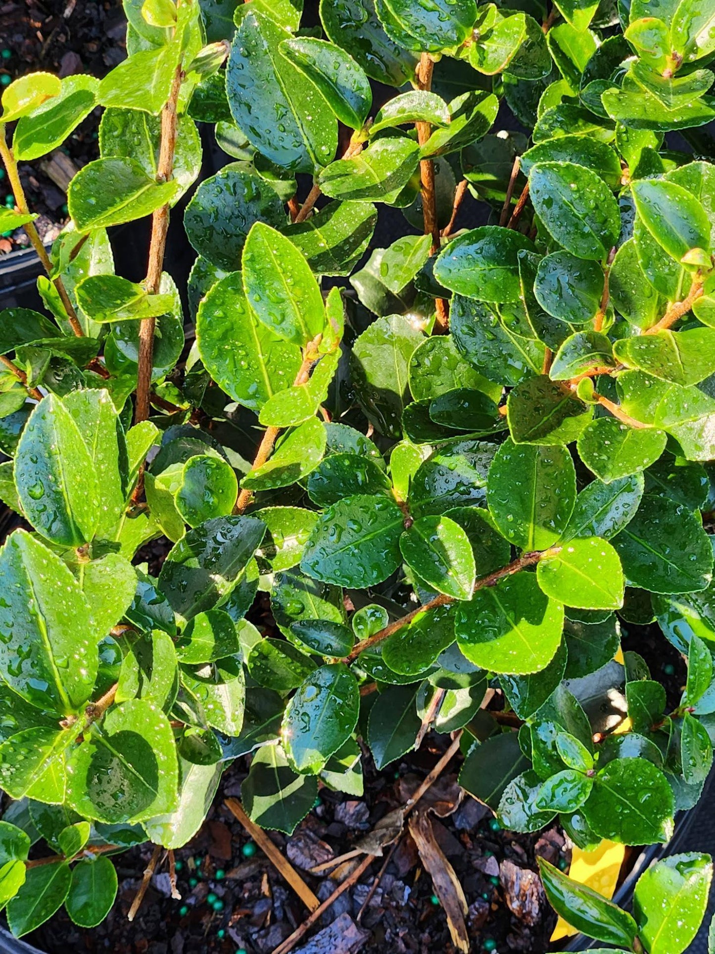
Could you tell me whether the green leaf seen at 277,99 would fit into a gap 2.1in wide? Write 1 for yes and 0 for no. 1
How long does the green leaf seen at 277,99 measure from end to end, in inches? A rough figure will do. 3in
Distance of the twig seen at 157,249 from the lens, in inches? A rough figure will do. 19in
